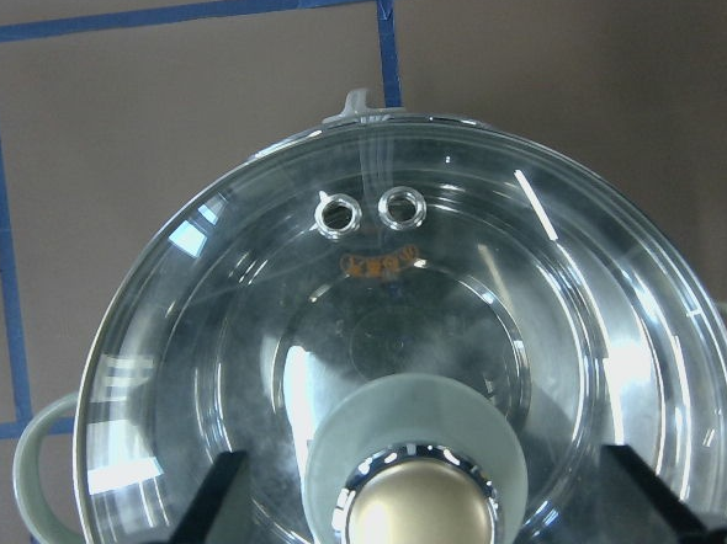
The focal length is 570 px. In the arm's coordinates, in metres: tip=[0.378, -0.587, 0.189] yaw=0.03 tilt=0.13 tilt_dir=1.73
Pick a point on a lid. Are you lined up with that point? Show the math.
Lid: at (271, 337)
Going straight down, the gripper lands at: (420, 458)
Gap right in the image ≈ -0.067 m
Gap up in the image ≈ 0.020 m
Image right, in the arm's axes = (cos(yaw), sin(yaw)) = (cos(0.03), sin(0.03)) = (1.000, 0.030)
Image up, in the arm's axes = (-sin(yaw), cos(yaw)) = (-0.030, 1.000)
Move = gap right * image right + gap up * image up = -0.067 * (1.000, 0.030) + 0.020 * (-0.030, 1.000) = (-0.068, 0.018) m
Target = tip + move = (0.378, -0.587) + (-0.068, 0.018) = (0.310, -0.569) m
Length of the move = sqrt((-0.068)^2 + 0.018^2) = 0.070 m
Lined up (within 0.02 m)? 0.070 >= 0.02, so no
